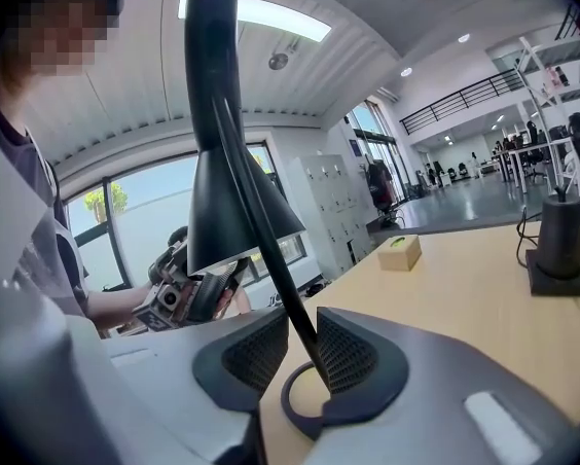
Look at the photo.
3D dist the spot at [343, 306] to the thin black stem located at [273, 272]: 0.44 meters
sensor-to-thin black stem located at [273, 272] distance: 0.09 meters
distance from camera to the spot at [187, 146]: 1.83 meters
depth excess of the spot at [352, 174] over the spot at [340, 157]: 0.69 meters
the spot at [185, 148] observed depth: 1.85 meters
